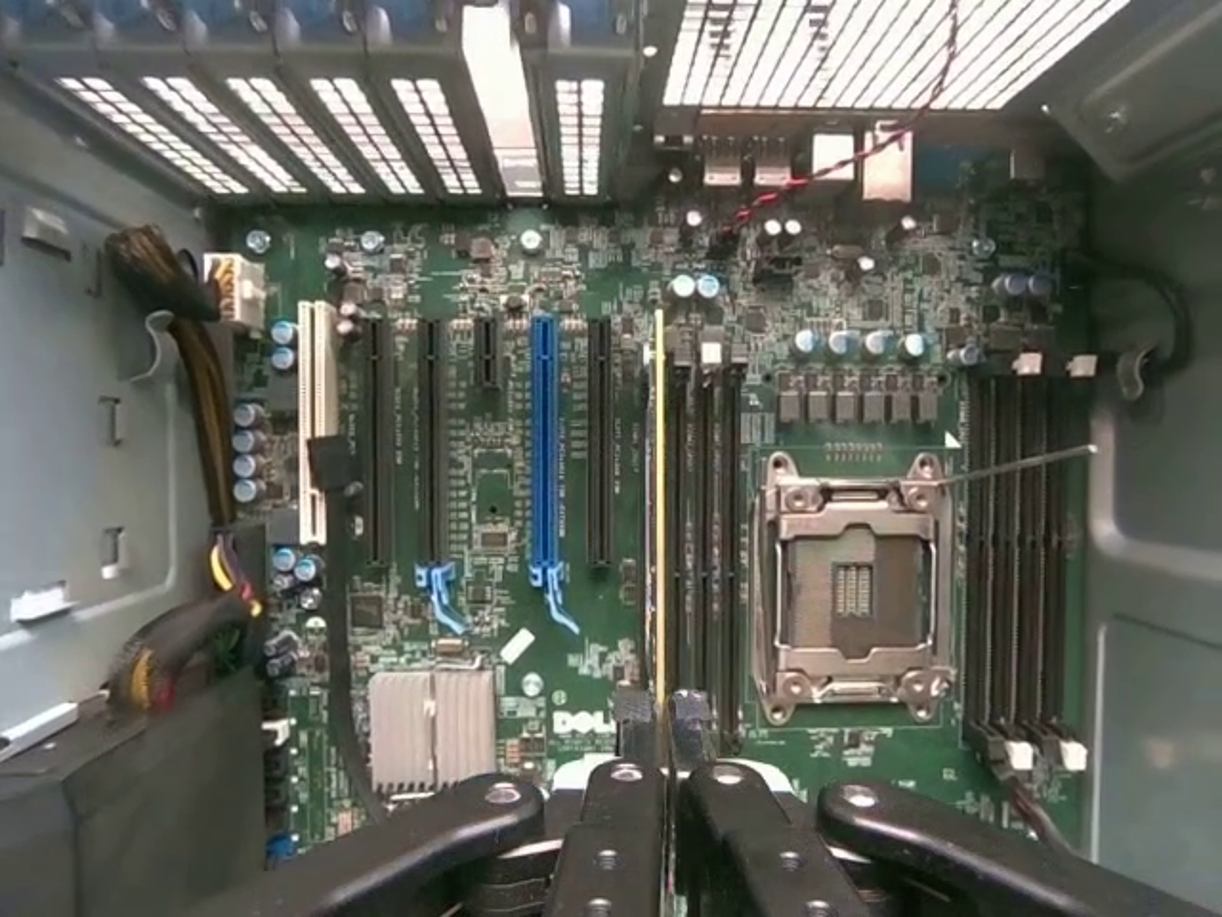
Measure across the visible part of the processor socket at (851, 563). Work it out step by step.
Physical size ≈ 8.3 cm
Endpoints: (851, 480), (851, 702)
Size in the image = 702 - 480 = 222 px
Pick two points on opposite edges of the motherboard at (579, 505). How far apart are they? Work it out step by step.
Physical size ≈ 31.8 cm
Endpoints: (245, 511), (1081, 497)
Size in the image = √((1081 - 245)² + (511 - 497)²) = 836 px
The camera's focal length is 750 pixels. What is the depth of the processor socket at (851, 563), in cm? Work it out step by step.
Depth = focal length × physical size / size in the image = 750 × 8.3 / 222 = 28.0 cm
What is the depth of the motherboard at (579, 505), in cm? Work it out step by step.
Depth = focal length × physical size / size in the image = 750 × 31.8 / 836 = 28.5 cm
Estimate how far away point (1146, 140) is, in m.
0.215
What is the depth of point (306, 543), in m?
0.266
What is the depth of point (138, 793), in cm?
18.7
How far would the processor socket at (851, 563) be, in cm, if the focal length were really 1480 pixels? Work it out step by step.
Depth = focal length × physical size / size in the image = 1480 × 8.3 / 222 = 55.3 cm
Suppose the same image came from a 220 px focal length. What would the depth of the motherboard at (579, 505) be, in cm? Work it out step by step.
Depth = focal length × physical size / size in the image = 220 × 31.8 / 836 = 8.4 cm
